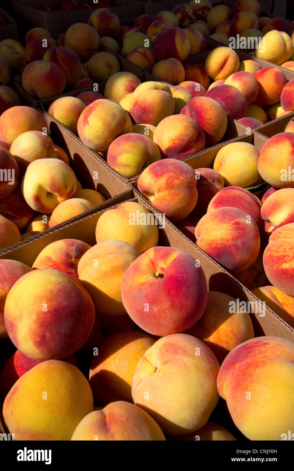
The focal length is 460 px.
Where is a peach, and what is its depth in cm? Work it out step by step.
Pixel: (174, 379)
Edge pixels: (177, 333), (179, 434)
Apparent size = sqrt((179 - 177)^2 + (434 - 333)^2) = 101 px
Physical size ≈ 7.6 cm
Depth = focal length * physical size / apparent size = 460 * 7.6 / 101 = 34.6 cm
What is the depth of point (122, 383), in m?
0.380
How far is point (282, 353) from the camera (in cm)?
34.3
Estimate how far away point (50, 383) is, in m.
0.340
